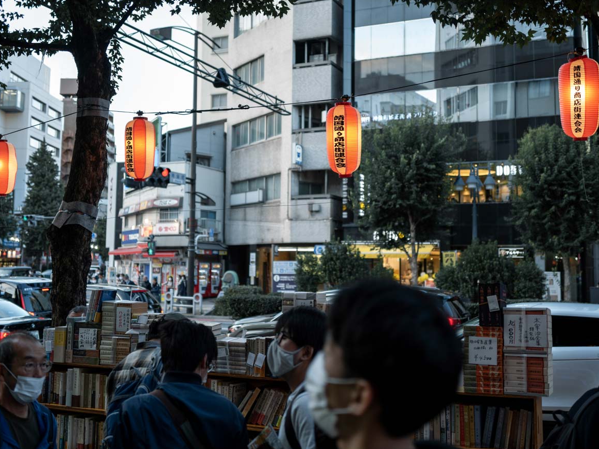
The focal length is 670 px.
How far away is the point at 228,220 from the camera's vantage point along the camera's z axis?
40.6 m

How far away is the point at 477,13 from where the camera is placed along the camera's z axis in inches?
283

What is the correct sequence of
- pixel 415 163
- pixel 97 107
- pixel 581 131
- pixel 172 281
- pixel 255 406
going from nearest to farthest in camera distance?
1. pixel 255 406
2. pixel 97 107
3. pixel 581 131
4. pixel 415 163
5. pixel 172 281

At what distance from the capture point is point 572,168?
2382 cm

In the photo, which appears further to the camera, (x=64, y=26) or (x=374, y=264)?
(x=374, y=264)

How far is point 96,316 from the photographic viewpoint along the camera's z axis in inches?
289

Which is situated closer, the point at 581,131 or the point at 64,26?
the point at 64,26

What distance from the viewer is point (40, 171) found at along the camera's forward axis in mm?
55291

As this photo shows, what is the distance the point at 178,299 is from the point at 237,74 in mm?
16729

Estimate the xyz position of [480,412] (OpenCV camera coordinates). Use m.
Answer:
(1.52, 1.57, 5.72)

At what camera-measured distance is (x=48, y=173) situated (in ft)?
181

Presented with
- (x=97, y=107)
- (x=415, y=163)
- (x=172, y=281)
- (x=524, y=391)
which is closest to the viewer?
(x=524, y=391)

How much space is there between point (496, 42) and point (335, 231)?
12.2 m

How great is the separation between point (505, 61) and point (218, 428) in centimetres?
2995

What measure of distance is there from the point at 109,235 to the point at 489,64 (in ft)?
137

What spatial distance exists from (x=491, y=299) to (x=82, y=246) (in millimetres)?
5244

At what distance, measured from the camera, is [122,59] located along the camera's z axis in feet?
33.5

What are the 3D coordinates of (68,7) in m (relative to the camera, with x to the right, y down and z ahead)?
(-2.78, -2.61, 7.96)

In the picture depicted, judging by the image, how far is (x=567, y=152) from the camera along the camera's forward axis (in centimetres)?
2418

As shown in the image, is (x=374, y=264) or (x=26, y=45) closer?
(x=26, y=45)

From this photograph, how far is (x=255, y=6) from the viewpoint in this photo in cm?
970

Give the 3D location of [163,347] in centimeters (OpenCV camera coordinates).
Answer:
(-68, 61, 339)

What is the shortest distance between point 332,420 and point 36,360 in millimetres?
2591
